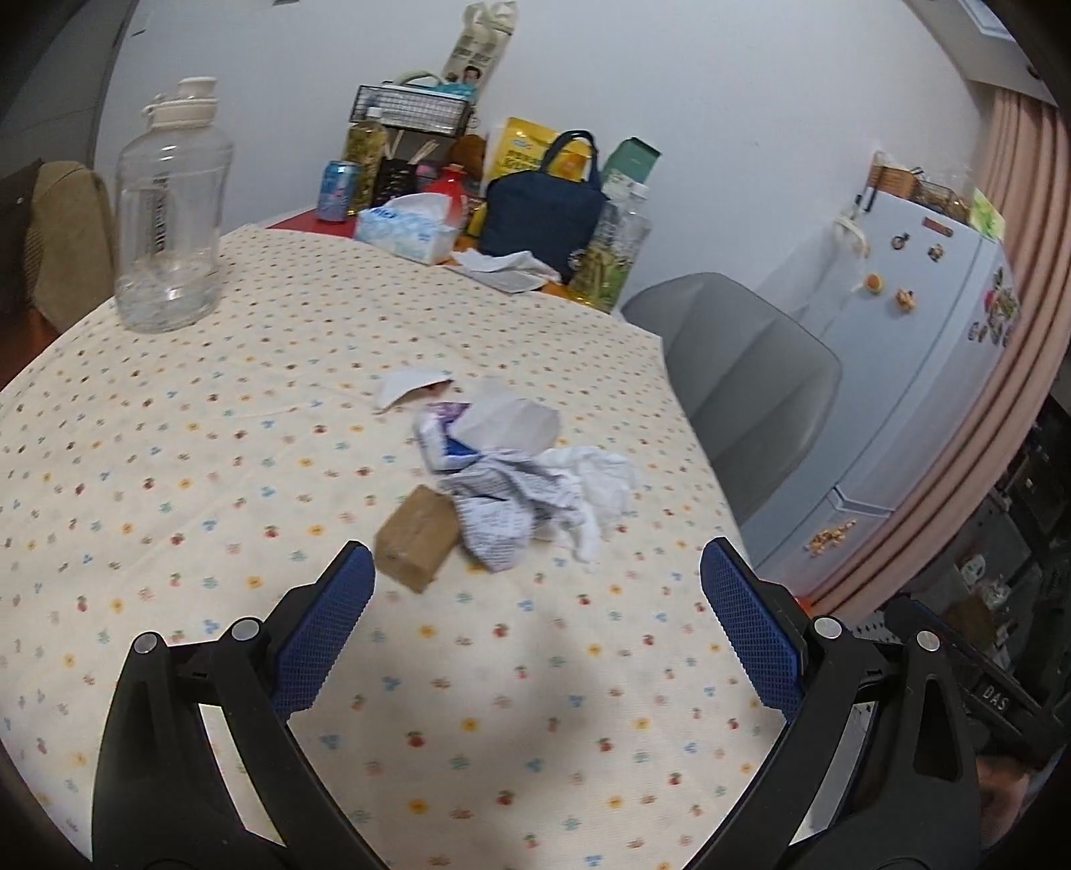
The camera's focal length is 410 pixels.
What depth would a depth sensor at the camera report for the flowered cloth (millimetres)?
162 millimeters
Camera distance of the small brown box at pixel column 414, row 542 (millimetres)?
183 millimeters
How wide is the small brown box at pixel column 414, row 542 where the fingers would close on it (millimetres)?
33 millimeters
